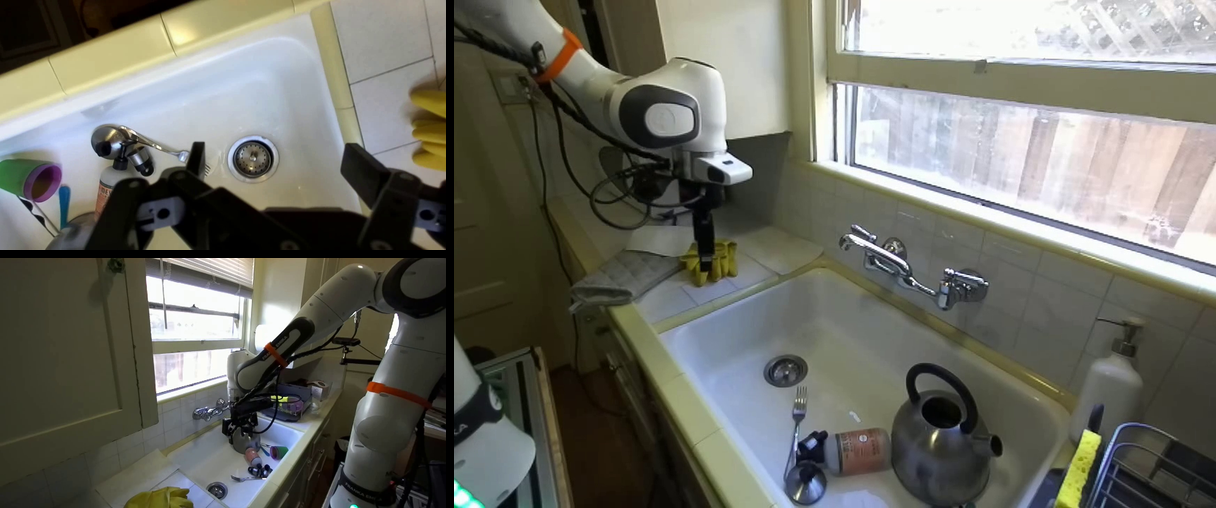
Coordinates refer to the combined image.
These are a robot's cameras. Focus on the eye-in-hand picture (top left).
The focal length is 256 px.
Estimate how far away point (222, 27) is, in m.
0.310
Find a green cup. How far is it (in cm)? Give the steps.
Pixel: (42, 181)
Opposite edges: (28, 200), (31, 160)
Apparent size = sqrt((31 - 28)**2 + (200 - 160)**2) = 40 px
True size ~ 8.4 cm
Depth = focal length * true size / apparent size = 256 * 8.4 / 40 = 53.8 cm
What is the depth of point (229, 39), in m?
0.319
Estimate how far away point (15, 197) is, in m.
0.564
